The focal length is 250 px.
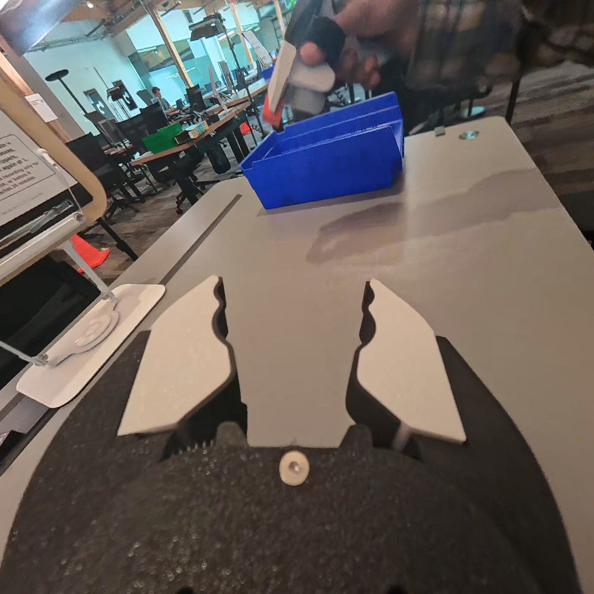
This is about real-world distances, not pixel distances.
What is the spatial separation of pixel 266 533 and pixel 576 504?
20.6 centimetres

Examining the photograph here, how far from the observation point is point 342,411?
8.44 inches

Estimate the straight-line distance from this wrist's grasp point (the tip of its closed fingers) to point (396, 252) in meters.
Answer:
0.232

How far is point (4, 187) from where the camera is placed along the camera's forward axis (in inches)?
11.87

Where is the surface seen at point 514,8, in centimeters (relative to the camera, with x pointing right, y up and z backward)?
(19.6, 26.0, -22.5)

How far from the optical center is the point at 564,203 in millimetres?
346

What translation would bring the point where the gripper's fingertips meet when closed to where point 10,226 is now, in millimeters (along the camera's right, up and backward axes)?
(-347, 76, -158)

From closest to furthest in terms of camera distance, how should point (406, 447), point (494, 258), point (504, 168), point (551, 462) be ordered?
point (406, 447) → point (551, 462) → point (494, 258) → point (504, 168)

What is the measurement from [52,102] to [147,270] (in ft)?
22.742

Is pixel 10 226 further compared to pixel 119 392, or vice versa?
pixel 10 226

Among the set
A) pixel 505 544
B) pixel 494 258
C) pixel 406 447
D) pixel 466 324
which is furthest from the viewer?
pixel 494 258

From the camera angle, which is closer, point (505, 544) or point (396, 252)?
point (505, 544)

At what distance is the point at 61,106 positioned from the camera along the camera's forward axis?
476.2 cm

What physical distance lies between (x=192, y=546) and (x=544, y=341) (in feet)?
0.892

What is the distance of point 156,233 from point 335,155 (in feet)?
10.007

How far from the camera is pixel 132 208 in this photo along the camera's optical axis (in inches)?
156.56

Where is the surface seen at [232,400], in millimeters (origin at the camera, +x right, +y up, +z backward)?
(-19, -30, -73)

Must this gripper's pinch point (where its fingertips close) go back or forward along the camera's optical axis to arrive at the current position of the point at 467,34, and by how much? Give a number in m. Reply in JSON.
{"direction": "forward", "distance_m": 0.100}

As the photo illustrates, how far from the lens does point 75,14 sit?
485.2 cm

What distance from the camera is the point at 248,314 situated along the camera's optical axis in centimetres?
33.7

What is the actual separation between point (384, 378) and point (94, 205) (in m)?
0.489

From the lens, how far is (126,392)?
67 mm

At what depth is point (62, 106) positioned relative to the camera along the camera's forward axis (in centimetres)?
477.8

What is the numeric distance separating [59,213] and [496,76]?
0.563 m

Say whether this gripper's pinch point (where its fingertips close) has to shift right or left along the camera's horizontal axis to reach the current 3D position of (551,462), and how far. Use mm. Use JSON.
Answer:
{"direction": "right", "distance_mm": 159}

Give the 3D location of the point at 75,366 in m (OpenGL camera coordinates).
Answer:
(-0.331, -0.103, -0.372)
